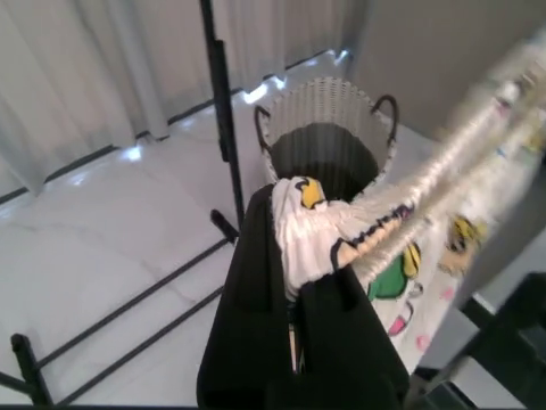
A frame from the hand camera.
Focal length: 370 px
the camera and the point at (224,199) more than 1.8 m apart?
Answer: No
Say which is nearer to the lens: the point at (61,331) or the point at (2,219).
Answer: The point at (61,331)
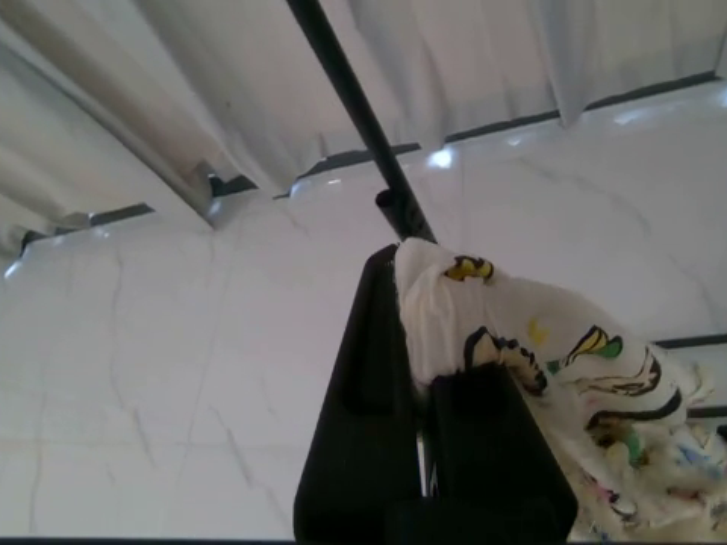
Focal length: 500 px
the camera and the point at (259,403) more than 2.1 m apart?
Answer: No
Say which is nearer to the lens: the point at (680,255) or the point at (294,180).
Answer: The point at (680,255)
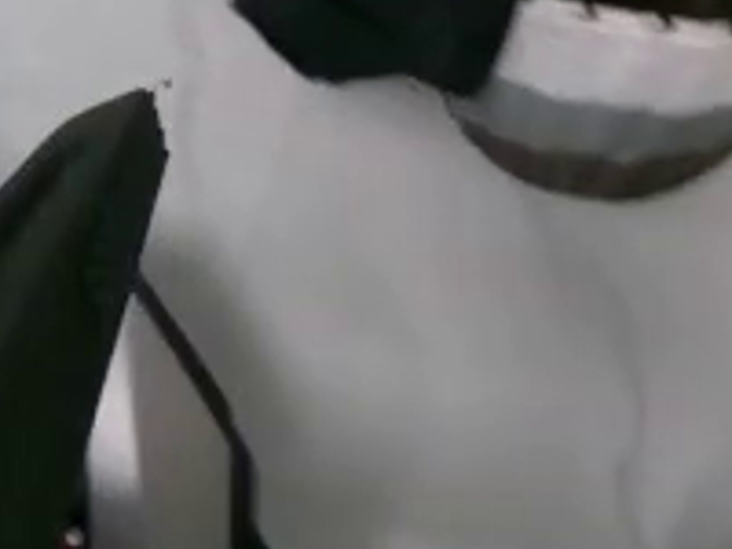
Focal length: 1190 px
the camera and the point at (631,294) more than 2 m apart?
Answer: No
